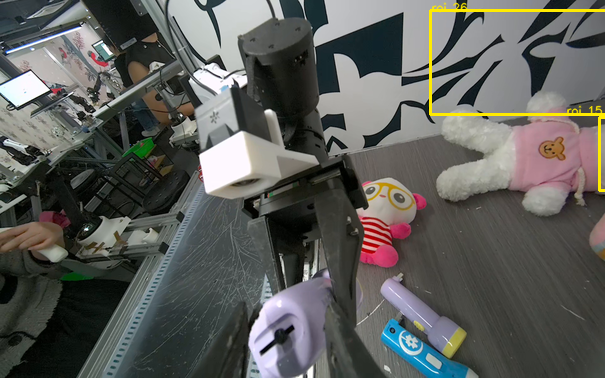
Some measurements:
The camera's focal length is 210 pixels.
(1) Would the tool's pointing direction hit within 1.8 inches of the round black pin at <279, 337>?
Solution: yep
